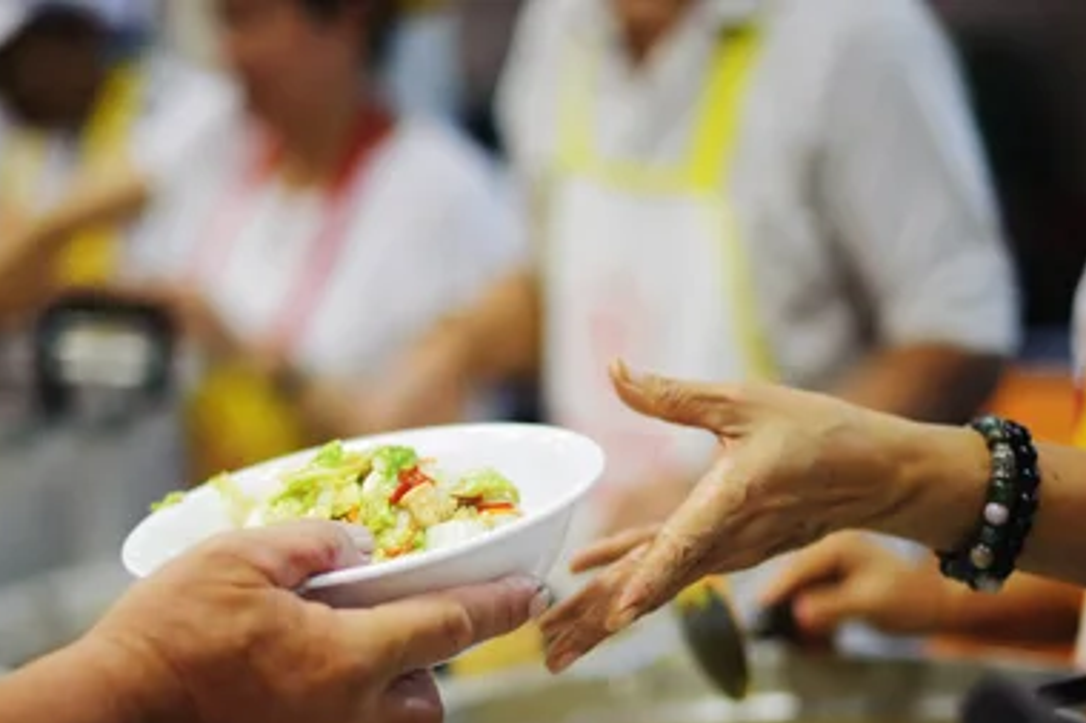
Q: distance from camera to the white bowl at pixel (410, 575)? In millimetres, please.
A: 1277 mm.
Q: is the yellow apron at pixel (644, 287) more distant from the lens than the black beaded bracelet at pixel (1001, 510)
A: Yes.
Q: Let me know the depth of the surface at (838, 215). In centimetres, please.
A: 195.6 cm.
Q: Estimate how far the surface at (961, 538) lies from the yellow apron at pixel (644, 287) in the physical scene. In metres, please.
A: 0.752 m.
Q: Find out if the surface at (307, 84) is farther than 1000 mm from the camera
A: Yes.
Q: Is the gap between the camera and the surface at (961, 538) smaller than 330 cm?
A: Yes.
